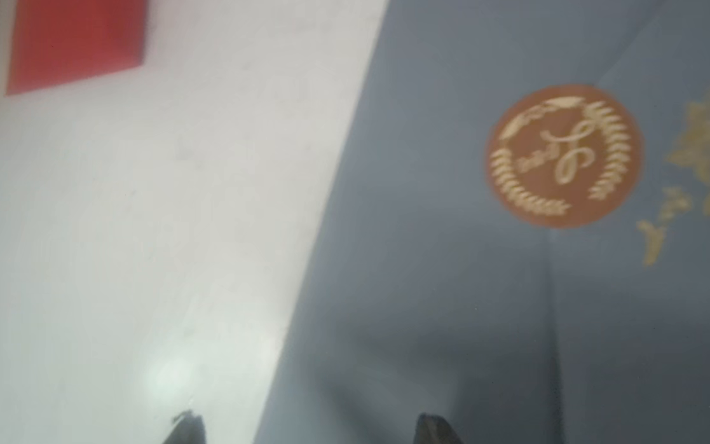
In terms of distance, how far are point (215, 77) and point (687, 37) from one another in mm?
125

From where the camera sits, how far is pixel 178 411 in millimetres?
141

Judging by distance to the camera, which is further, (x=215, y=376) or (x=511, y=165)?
(x=215, y=376)

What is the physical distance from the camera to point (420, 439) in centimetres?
9.3

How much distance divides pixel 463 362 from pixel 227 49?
11.7 cm

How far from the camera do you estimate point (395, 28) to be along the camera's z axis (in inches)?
4.72

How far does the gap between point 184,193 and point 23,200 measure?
109 millimetres

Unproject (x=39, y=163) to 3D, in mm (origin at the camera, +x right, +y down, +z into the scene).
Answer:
(-152, -26, 183)

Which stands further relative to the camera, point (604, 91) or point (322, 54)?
point (322, 54)

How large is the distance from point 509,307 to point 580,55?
0.182ft

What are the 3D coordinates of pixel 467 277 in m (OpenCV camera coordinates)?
(0.026, 0.012, 0.109)

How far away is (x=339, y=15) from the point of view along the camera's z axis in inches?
4.99

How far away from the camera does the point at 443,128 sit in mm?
114

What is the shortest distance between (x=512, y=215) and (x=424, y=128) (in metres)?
0.029

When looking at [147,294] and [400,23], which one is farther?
[147,294]

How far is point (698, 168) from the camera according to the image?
0.095 meters

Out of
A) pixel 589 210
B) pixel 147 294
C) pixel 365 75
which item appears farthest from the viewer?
pixel 147 294

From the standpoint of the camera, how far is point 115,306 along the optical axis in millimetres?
157

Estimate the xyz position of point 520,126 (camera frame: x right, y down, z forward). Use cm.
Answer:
(3.8, -2.1, 10.7)

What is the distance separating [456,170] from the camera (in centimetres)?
11.2

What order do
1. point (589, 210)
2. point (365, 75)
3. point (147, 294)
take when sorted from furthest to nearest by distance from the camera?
point (147, 294)
point (365, 75)
point (589, 210)

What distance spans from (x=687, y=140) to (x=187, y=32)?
14.8cm

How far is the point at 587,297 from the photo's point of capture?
10.1 centimetres
